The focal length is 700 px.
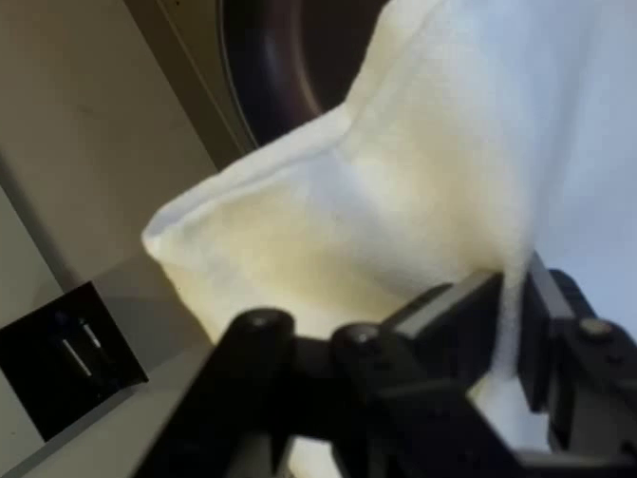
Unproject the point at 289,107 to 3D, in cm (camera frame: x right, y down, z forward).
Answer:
(-2.4, -10.8, 57.2)

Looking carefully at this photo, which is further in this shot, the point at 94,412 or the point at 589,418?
the point at 94,412

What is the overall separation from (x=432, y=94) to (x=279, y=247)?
53 mm

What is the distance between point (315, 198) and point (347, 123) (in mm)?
20

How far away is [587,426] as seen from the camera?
0.12 metres

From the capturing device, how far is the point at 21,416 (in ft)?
3.83

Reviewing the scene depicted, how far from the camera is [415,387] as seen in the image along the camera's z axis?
0.11 meters

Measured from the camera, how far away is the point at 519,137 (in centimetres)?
15.3

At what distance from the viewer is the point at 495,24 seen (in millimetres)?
153

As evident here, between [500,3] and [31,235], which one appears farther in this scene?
[31,235]

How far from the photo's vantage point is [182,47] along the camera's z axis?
1.78 m

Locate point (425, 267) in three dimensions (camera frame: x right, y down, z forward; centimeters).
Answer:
(2.6, 0.7, 16.6)

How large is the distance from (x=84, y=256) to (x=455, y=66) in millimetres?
1299

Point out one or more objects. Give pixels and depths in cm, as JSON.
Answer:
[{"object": "towel", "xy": [461, 124], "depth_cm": 15.3}]

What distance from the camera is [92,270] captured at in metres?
1.36

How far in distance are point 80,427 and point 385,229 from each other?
1183 millimetres

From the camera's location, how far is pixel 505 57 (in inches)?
6.03

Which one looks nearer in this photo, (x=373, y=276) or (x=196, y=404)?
(x=196, y=404)
